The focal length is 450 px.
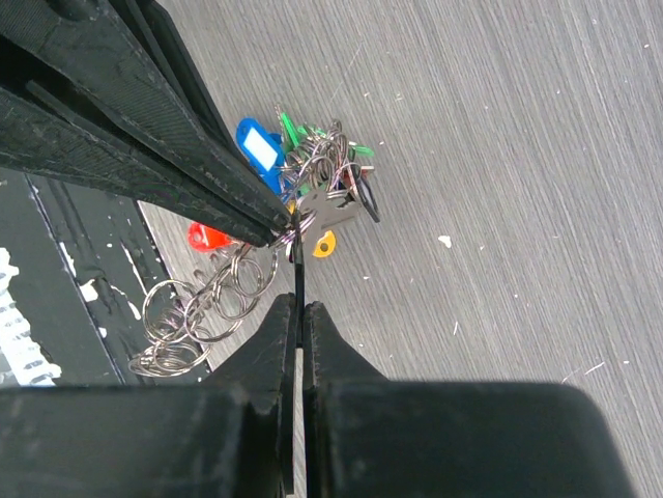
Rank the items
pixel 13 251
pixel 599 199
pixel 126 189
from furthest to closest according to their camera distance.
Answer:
pixel 599 199, pixel 13 251, pixel 126 189

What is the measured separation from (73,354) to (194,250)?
0.369ft

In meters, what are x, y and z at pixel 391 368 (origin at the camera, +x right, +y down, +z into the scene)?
(0.043, 0.088, 0.331)

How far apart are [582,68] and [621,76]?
0.029 meters

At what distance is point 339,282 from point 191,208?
211 millimetres

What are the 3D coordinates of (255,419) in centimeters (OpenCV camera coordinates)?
(-0.7, 1.6, 4.2)

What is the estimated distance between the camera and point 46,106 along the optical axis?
8.6cm

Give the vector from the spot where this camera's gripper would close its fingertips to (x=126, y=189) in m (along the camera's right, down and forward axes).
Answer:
(-0.039, -0.034, -0.044)

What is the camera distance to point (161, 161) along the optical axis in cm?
10.7

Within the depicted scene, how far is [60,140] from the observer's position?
9.1cm

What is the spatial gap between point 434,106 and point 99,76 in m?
0.268

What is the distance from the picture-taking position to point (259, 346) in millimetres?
99

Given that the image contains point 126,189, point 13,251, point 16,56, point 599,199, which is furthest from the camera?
point 599,199

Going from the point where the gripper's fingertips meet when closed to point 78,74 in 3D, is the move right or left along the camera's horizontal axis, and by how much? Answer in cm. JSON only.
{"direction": "left", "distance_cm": 3.9}

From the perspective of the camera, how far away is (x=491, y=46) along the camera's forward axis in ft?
1.043

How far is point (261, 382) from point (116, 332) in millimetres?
270

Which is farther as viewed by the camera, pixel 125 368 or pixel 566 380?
pixel 566 380

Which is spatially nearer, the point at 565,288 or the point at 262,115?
the point at 262,115

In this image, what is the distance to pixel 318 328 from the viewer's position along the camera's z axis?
0.364 ft

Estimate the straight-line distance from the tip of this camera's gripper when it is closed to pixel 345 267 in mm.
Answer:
174

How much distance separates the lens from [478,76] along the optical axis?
0.319 m

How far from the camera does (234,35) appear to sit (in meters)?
0.300

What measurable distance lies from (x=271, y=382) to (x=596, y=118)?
1.125ft

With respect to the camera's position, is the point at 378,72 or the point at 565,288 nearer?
the point at 378,72

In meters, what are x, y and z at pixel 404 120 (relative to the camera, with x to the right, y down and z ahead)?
(0.051, -0.089, 0.317)

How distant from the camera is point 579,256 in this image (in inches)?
13.29

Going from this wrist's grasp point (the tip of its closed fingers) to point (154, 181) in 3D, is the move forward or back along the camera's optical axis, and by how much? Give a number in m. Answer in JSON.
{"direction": "back", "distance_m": 0.042}
